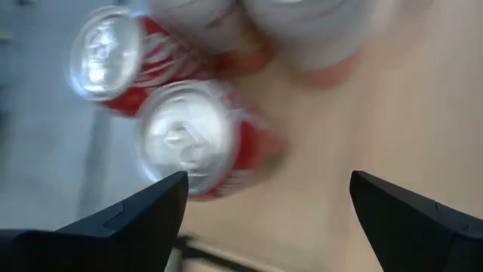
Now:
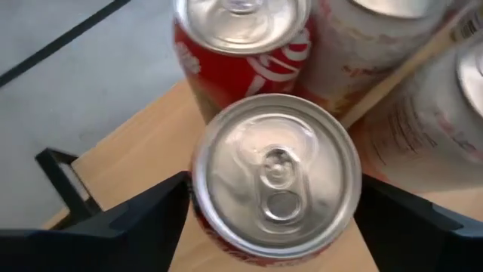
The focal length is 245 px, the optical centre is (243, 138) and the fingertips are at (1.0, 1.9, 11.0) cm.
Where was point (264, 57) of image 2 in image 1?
[140, 76]
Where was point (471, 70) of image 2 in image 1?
out of view
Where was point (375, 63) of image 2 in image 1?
[218, 8]
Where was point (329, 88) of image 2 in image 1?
[225, 41]
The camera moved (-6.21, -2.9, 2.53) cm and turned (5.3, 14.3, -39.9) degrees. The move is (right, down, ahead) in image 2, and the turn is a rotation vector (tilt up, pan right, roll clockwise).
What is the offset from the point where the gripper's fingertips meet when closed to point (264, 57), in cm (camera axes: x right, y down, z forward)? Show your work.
Match in image 1: (140, 76)
Lens distortion: small
With the camera's turn undone = (140, 76) rotated by (-5.3, -14.3, 39.9) degrees = (134, 15)
Shift in x = 134 - 264 = -130 px
Pixels from centre = 134 - 243 = -109 px
Depth = (focal length * move right - pixels from centre * move ahead) / shift = (245 * (-6.21) - (-109) * 2.53) / (-130) = (-1521.45 - (-275.77)) / (-130) = -1245.68 / (-130) = 9.6 cm
Right of the camera = (x - centre x) * depth / focal length = (264 - 243) * 9.6 / 245 = 0.8 cm
Down from the camera = (y - centre y) * depth / focal length = (57 - 138) * 9.6 / 245 = -3.2 cm
From the fingertips = (right, down, depth) - fingertips = (0.8, -3.2, 9.6) - (1.0, 1.9, 11.0) = (-0.2, -5.1, -1.4) cm
If I closed now, would that point be between the fingertips? no
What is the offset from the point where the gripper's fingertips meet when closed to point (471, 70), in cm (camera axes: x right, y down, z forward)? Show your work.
Match in image 1: out of view, so can't triangulate
Estimated depth: about 9.3 cm
Right of the camera = (x - centre x) * depth / focal length = (471 - 243) * 9.3 / 245 = 8.7 cm
Down from the camera = (y - centre y) * depth / focal length = (70 - 138) * 9.3 / 245 = -2.6 cm
From the fingertips = (right, down, depth) - fingertips = (8.7, -2.6, 9.3) - (1.0, 1.9, 11.0) = (7.7, -4.5, -1.7) cm
If I closed now, would that point be between the fingertips? no
